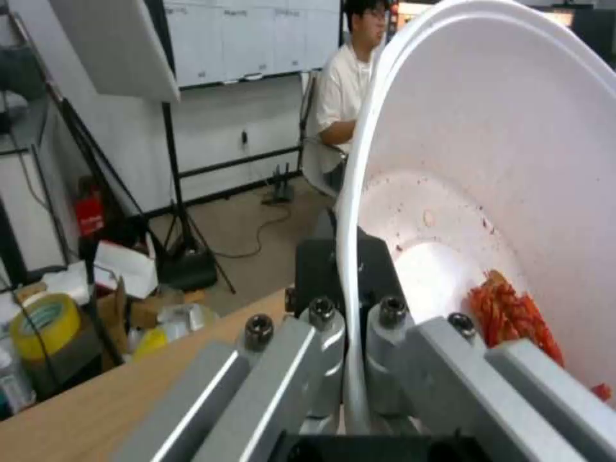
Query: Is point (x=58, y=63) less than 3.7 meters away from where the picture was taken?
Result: yep
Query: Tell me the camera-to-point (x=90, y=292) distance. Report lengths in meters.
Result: 1.055 meters
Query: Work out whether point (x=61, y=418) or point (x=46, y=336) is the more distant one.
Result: point (x=46, y=336)
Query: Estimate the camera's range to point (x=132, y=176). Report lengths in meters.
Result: 2.603 meters
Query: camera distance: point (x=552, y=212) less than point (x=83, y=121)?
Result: yep
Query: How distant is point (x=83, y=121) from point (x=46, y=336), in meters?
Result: 2.041 meters
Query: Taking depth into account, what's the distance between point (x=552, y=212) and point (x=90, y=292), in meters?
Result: 1.244 meters
